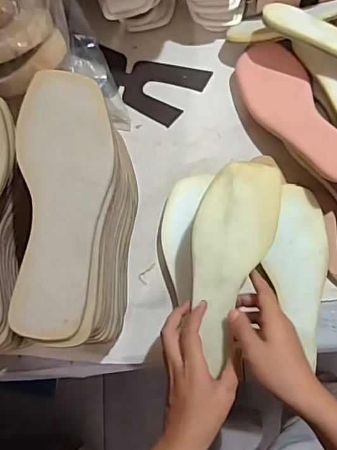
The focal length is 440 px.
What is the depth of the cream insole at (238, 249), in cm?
46.3
